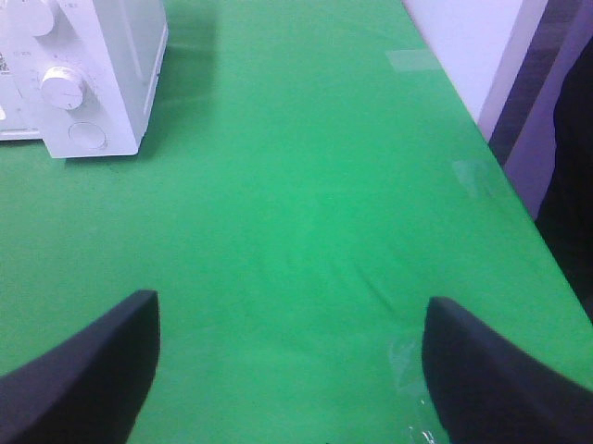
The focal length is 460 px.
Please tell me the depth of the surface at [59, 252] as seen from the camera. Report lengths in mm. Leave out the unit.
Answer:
429
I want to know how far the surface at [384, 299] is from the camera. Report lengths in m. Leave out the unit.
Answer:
0.401
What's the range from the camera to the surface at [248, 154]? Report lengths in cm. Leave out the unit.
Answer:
52.8
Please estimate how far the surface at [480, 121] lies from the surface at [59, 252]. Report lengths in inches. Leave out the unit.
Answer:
19.2
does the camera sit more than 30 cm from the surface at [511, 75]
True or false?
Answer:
True
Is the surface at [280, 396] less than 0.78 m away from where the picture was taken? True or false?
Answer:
True
